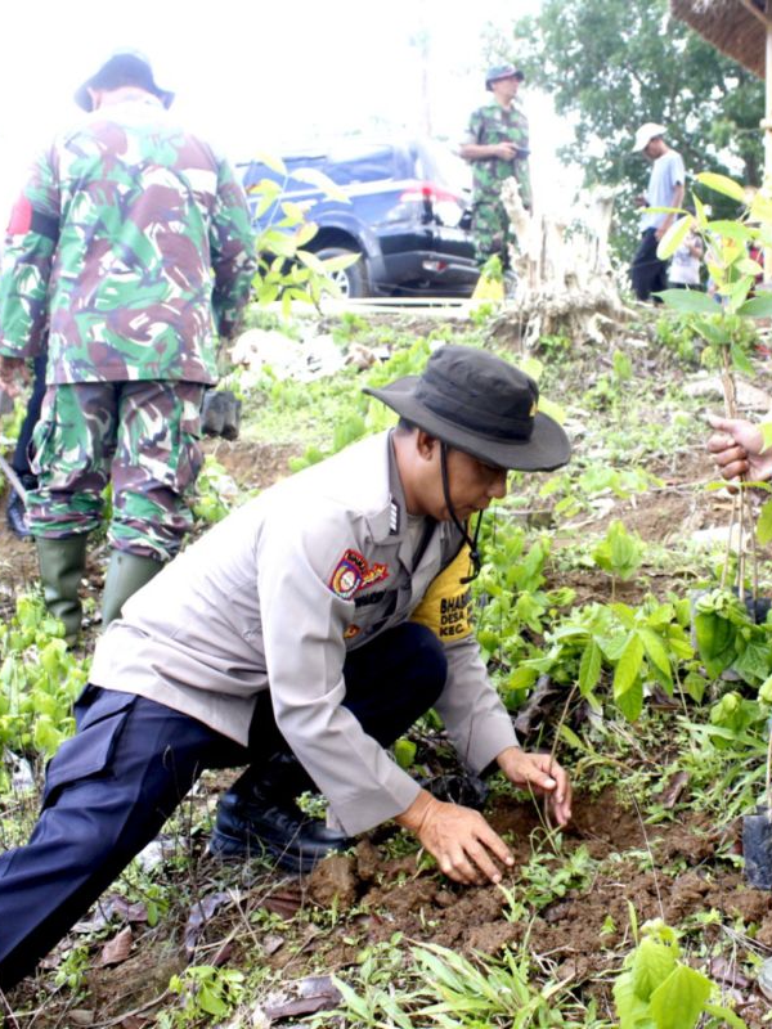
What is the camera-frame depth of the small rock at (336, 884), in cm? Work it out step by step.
Edge pixels: (338, 854), (338, 909)
True size across the line of sight ≈ 11.4 cm
Size in pixels = 909 - 854 = 55 px
Focal length ≈ 1220 px
Depth = focal length * true size / size in pixels = 1220 * 11.4 / 55 = 252.9 cm
